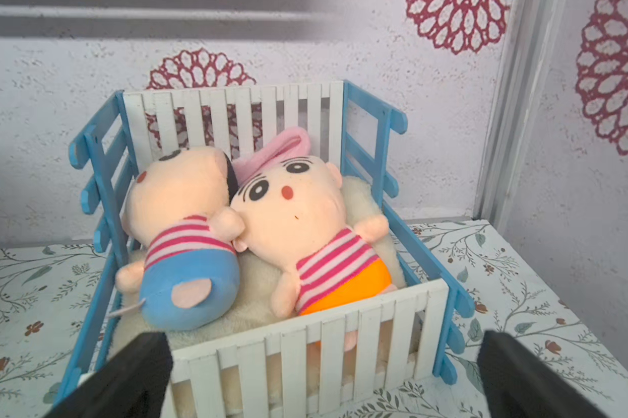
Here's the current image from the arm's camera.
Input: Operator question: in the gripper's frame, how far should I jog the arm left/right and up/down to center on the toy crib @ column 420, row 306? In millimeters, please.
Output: right 80 millimeters, down 143 millimeters
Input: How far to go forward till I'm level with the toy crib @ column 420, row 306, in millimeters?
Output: ~143 millimeters
